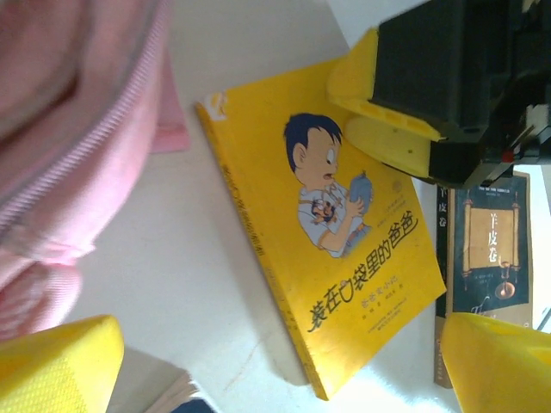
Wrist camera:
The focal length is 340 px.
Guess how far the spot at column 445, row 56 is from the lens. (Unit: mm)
137
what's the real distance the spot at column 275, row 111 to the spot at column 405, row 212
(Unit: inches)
5.3
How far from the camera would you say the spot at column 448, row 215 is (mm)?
310
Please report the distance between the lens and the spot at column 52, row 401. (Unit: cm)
6.8
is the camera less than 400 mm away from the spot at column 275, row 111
yes
